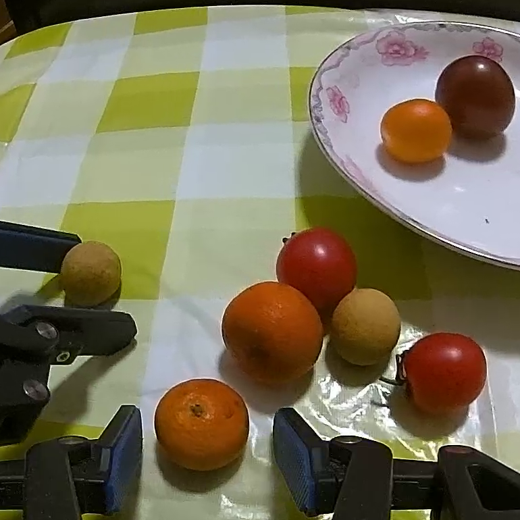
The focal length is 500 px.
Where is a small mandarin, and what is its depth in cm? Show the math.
Pixel: (200, 422)
Endpoints: (198, 379), (205, 473)
Size in the image = sqrt((205 - 198)**2 + (473 - 379)**2) = 94 px
Physical size ~ 2.9 cm
Depth = focal length * physical size / size in the image = 500 * 2.9 / 94 = 15.4 cm
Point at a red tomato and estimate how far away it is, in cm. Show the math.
Pixel: (316, 265)
Endpoints: (286, 239), (349, 292)
Size in the image = sqrt((349 - 286)**2 + (292 - 239)**2) = 82 px
Physical size ~ 3.1 cm
Depth = focal length * physical size / size in the image = 500 * 3.1 / 82 = 18.9 cm
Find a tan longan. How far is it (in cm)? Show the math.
Pixel: (365, 326)
Endpoints: (347, 362), (382, 292)
Size in the image = sqrt((382 - 347)**2 + (362 - 292)**2) = 78 px
Physical size ~ 2.8 cm
Depth = focal length * physical size / size in the image = 500 * 2.8 / 78 = 17.9 cm
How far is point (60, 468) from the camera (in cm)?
8.7
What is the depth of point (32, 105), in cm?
30.1
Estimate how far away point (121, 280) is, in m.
0.214
